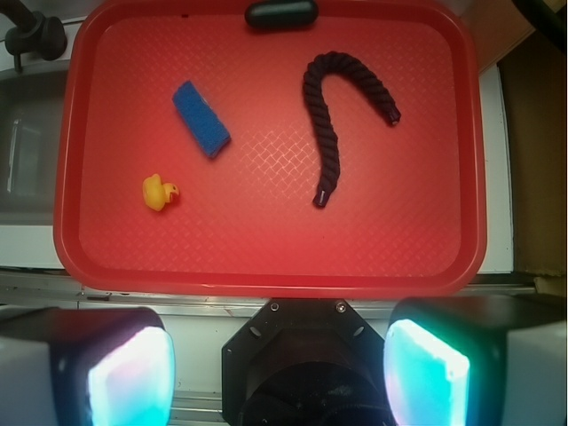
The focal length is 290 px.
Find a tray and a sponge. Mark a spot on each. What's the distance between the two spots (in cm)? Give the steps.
Tray: pixel (267, 267), depth ≈ 28.2 cm
Sponge: pixel (201, 118), depth ≈ 26.9 cm
Gap in the image plane ≈ 15.2 cm
Depth gap = 28.2 - 26.9 = 1.3 cm
Distance = √(gap in the image plane² + depth gap²) = √(15.2² + 1.3²) = 15.3 cm
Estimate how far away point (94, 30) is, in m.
0.29
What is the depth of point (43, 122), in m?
0.30
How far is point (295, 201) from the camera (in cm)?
28.5
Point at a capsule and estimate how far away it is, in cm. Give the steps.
Location: (281, 13)
Opposite edges: (245, 14), (318, 14)
Apparent size = 318 - 245 = 73 px
Real size ≈ 7.3 cm
Depth = focal length · real size / apparent size = 290 · 7.3 / 73 = 29.0 cm
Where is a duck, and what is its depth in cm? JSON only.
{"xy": [158, 192], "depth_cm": 26.2}
